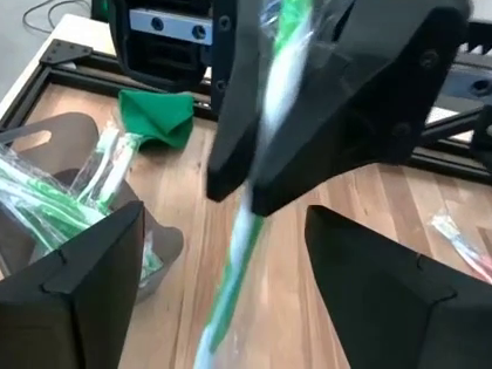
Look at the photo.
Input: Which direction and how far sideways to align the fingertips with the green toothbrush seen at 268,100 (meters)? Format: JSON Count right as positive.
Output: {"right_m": 0.008}
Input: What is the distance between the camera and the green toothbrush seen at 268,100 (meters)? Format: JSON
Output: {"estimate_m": 0.094}
